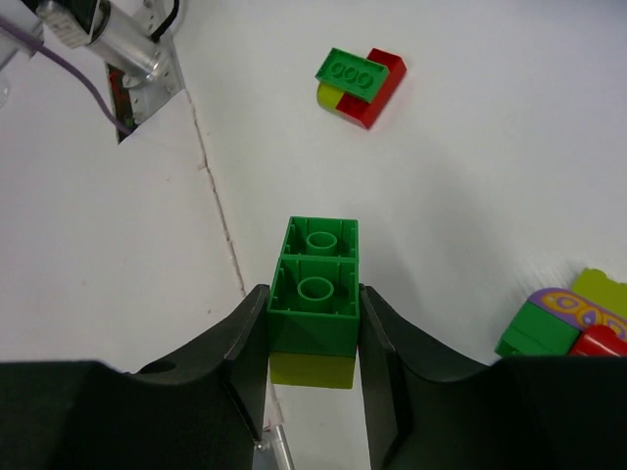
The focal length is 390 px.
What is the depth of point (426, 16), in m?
0.35
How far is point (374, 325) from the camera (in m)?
0.10
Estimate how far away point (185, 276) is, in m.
0.41
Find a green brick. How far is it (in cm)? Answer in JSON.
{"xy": [360, 77], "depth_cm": 33.3}
